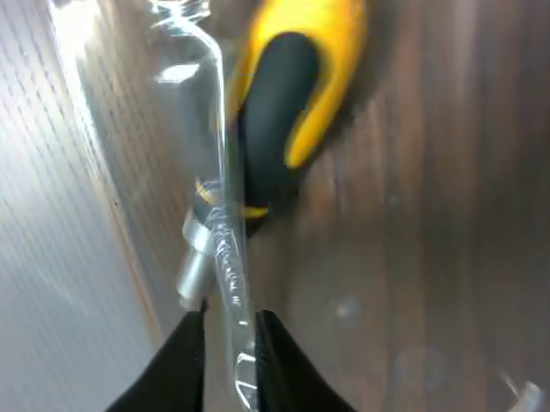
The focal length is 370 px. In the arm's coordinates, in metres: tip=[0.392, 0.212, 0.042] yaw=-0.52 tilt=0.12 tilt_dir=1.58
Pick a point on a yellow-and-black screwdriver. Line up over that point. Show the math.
Yellow-and-black screwdriver: pixel (301, 52)
Going straight down, the gripper lands at: (236, 249)
Gap right in the image: about 0.017 m
Gap up in the image: about 0.069 m
Image right, in the arm's axes = (cos(yaw), sin(yaw)) = (cos(-0.52), sin(-0.52)) = (0.868, -0.497)
Image up, in the arm's axes = (-sin(yaw), cos(yaw)) = (0.497, 0.868)
Move = gap right * image right + gap up * image up = 0.017 * (0.868, -0.497) + 0.069 * (0.497, 0.868) = (0.049, 0.051) m
Goal = tip + move = (0.392, 0.212) + (0.049, 0.051) = (0.441, 0.263) m
Length of the move = sqrt(0.049^2 + 0.051^2) = 0.071 m
Lined up before the move (within 0.02 m)? 0.071 >= 0.02, so no
